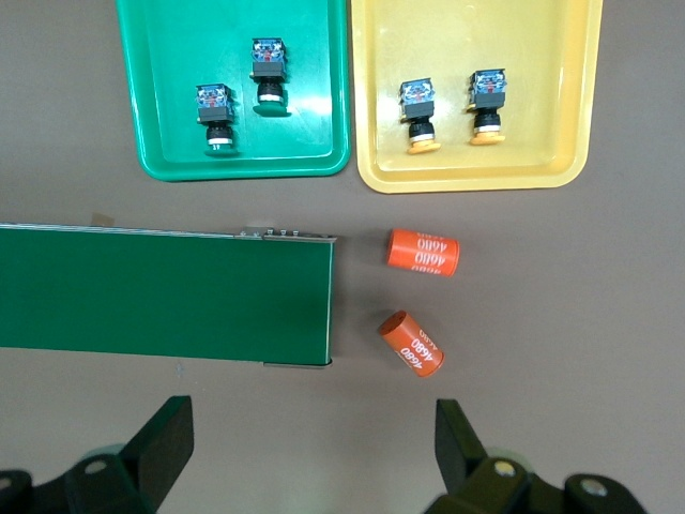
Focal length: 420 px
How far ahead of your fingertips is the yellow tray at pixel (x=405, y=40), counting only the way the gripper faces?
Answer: Roughly 0.340 meters.
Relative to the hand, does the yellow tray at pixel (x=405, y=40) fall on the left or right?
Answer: Easy: right.
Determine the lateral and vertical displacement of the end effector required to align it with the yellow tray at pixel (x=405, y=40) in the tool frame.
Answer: It's 0.082 meters right and 0.272 meters up in the gripper's frame.
